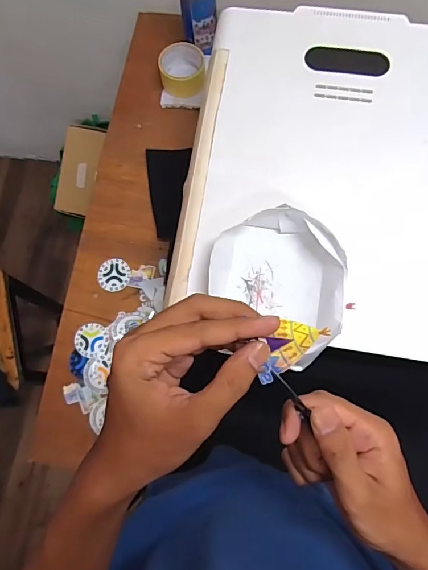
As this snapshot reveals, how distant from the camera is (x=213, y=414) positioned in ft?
0.81

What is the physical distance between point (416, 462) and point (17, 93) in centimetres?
180.3

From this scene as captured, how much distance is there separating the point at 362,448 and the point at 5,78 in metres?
1.84

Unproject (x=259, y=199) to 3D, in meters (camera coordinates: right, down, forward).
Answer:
(0.064, -0.120, 0.579)

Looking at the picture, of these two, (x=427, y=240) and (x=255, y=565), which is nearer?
(x=255, y=565)

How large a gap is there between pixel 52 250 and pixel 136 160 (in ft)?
3.35

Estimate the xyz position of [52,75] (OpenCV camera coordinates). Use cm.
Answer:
(-64.1, -83.3, 163.6)

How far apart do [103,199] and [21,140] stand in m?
1.21

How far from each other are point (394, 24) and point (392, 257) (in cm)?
36.8

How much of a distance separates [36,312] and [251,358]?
56.84 inches

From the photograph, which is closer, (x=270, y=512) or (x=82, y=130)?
(x=270, y=512)

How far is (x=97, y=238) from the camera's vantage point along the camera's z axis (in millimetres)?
745

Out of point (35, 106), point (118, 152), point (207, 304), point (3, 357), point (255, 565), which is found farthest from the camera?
point (35, 106)

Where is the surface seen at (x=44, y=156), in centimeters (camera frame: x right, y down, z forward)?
(-71.7, -54.4, 173.9)

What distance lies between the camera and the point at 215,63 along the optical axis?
62.6cm

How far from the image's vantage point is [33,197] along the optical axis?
1.70m

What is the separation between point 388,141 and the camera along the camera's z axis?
58.0 cm

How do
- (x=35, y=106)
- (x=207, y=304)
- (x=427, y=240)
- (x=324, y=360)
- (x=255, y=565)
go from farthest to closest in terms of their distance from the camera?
(x=35, y=106) → (x=324, y=360) → (x=427, y=240) → (x=255, y=565) → (x=207, y=304)

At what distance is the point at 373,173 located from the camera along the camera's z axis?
57.5 centimetres

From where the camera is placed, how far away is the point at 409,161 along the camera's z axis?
0.57m

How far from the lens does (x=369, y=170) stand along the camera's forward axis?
57.7cm

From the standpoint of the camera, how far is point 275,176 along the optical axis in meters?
0.58

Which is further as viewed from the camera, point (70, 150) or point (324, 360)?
point (70, 150)
